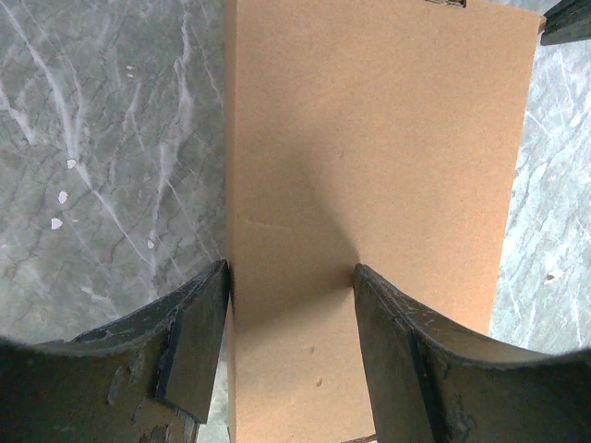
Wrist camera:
- Please report the left/right offset of the cardboard near column 374, row 111 from the gripper.
- right 28 mm
- If the end effector travels 20 mm straight along where it's pointed, does it stop short of the cardboard near column 374, row 111? Write 1 for yes and 0 for no.
- 1
